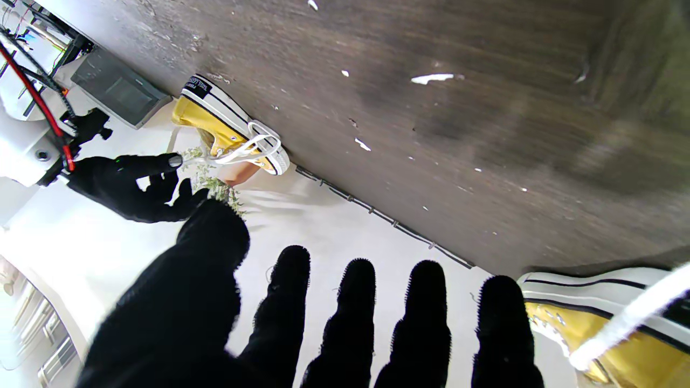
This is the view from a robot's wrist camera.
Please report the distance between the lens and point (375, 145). It's 23.7cm away.
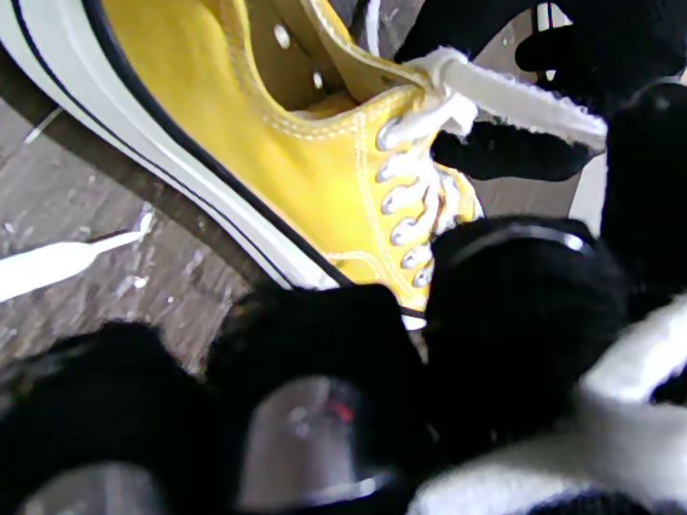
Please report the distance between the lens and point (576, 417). It's 6.2cm away.
